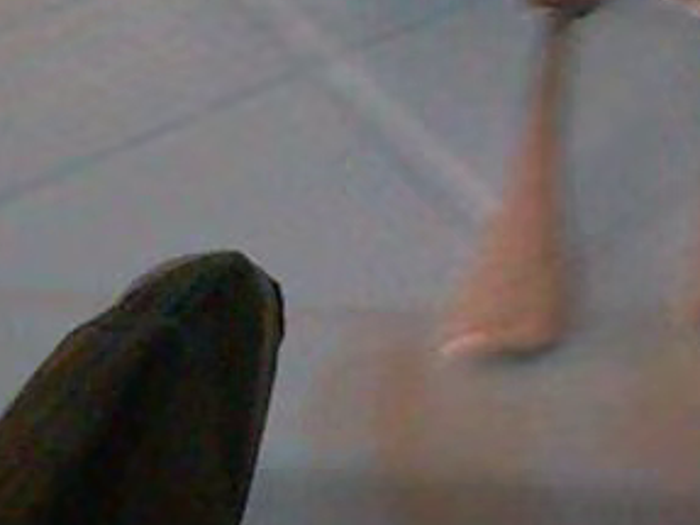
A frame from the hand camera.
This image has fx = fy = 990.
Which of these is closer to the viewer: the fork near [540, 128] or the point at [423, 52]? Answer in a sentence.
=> From the camera's viewpoint, the closer of the fork near [540, 128] and the point at [423, 52] is the fork near [540, 128].
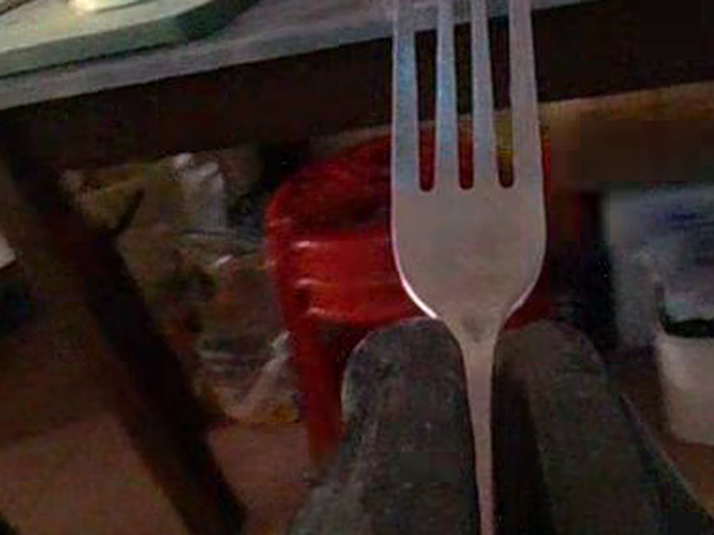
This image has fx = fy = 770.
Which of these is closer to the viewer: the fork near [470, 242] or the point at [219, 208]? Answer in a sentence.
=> From the camera's viewpoint, the closer of the fork near [470, 242] and the point at [219, 208] is the fork near [470, 242].
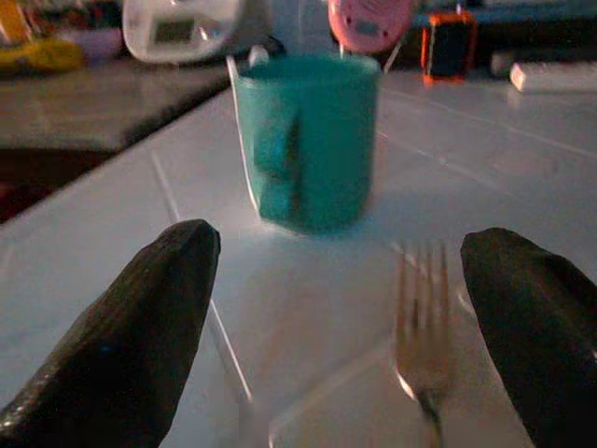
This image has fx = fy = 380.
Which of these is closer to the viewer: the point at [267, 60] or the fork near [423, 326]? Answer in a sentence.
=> From the camera's viewpoint, the closer of the point at [267, 60] and the fork near [423, 326] is the fork near [423, 326].
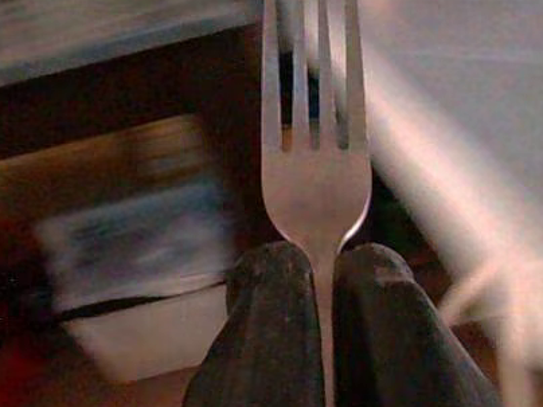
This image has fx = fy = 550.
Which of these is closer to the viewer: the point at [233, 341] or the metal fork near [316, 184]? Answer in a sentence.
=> From the camera's viewpoint, the closer of the point at [233, 341] and the metal fork near [316, 184] is the point at [233, 341].
